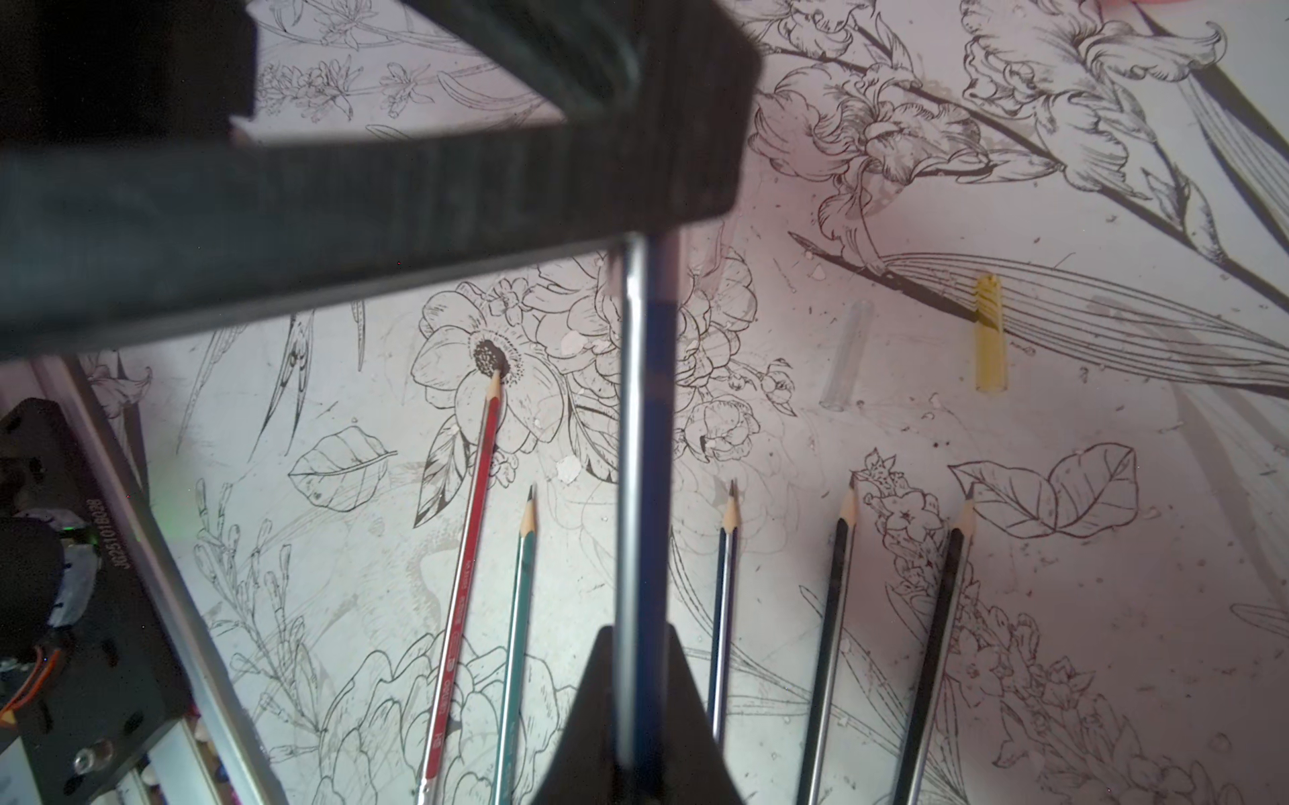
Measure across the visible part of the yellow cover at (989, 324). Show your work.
Actual size ≈ 5.0 cm
Opposite edges: (989, 273), (991, 392)
Apparent size = √((991 − 989)² + (392 − 273)²) = 119 px
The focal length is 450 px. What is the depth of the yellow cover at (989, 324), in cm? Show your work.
Distance from the camera = focal length × actual size / apparent size = 450 × 5.0 / 119 = 18.9 cm
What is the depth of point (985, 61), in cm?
22.2
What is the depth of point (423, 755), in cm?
19.1
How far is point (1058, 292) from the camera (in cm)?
19.3
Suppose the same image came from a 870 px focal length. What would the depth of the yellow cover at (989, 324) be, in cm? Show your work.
Distance from the camera = focal length × actual size / apparent size = 870 × 5.0 / 119 = 36.6 cm
